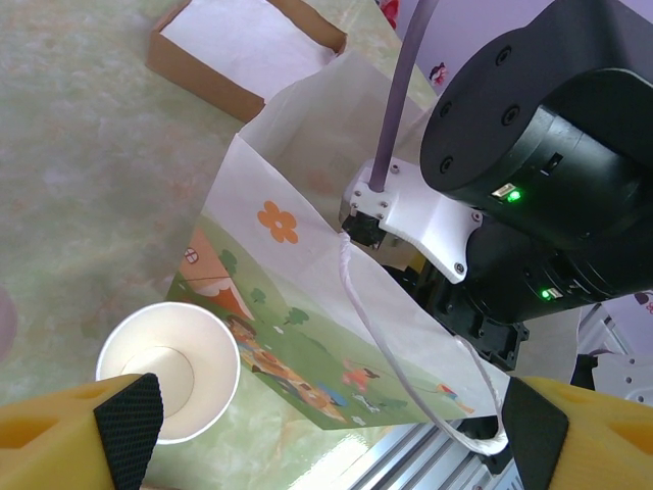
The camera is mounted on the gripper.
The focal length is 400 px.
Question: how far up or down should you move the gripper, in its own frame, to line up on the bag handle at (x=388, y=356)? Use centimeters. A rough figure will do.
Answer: 9 down

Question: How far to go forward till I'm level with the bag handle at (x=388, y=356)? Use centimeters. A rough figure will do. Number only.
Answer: 10

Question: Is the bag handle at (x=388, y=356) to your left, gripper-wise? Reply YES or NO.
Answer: NO

